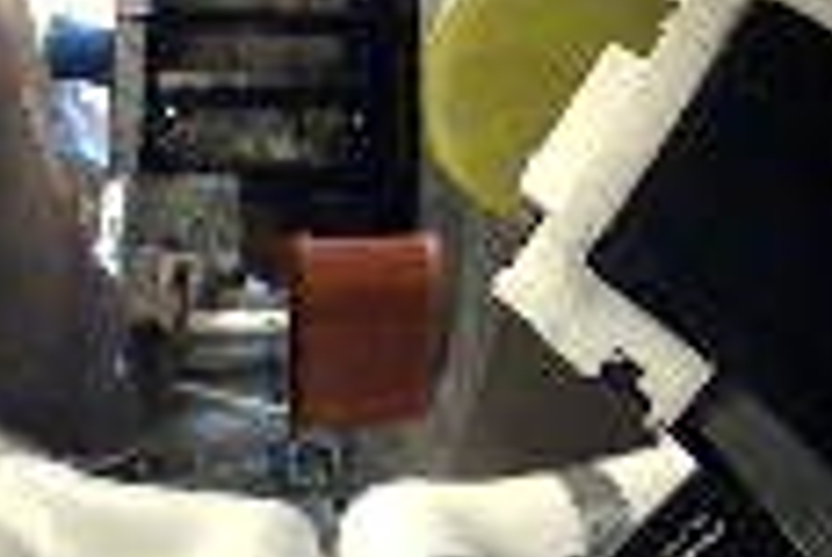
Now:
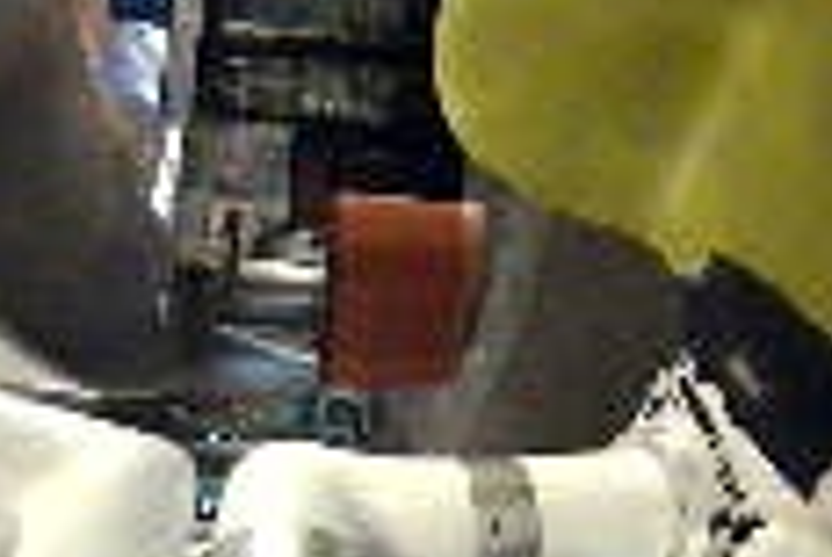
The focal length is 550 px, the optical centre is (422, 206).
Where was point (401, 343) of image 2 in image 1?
[373, 381]
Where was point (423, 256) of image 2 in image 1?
[389, 291]
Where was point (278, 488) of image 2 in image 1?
[396, 524]
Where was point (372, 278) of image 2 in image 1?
[339, 318]
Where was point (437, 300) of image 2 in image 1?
[407, 334]
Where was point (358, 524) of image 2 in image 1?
[478, 544]
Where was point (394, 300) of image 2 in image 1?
[363, 338]
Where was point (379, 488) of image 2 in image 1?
[492, 508]
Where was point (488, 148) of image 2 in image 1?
[482, 185]
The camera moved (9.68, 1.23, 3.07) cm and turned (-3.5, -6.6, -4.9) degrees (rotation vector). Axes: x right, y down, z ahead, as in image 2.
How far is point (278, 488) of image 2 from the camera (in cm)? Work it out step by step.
Match in image 1: (396, 524)
Lens distortion: too large to triangulate
Estimated depth ~ 30.9 cm
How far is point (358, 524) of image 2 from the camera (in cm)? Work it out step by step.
Match in image 1: (478, 544)
Lens distortion: too large to triangulate
Estimated depth ~ 30.7 cm
